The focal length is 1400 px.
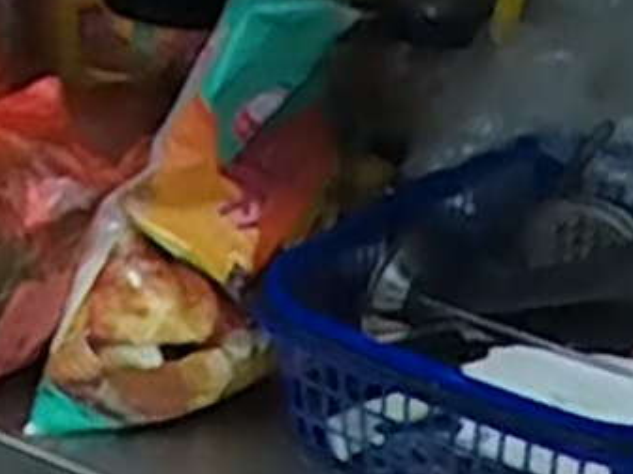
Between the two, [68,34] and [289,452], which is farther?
[68,34]

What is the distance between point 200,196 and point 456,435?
0.582 feet

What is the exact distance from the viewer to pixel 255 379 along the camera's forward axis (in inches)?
29.98

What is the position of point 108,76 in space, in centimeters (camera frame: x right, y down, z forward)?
(-14.8, -11.4, 101.7)

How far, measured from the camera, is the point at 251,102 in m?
0.73

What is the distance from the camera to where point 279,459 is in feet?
2.43

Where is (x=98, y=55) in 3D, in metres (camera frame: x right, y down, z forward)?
(-0.159, -0.132, 1.042)

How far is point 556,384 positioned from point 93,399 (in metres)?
0.25

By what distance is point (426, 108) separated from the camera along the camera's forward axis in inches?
38.10

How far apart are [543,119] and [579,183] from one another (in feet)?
0.17

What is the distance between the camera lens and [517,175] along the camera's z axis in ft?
3.18

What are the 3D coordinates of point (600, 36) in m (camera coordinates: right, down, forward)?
(0.196, -0.138, 0.981)

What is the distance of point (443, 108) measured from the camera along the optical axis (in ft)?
3.15

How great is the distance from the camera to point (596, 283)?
0.89 metres

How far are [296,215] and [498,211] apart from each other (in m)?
0.20

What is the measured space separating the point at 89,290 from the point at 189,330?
65 mm

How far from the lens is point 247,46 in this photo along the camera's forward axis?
69.4 cm

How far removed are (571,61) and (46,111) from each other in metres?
0.38

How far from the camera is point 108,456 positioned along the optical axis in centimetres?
72.7
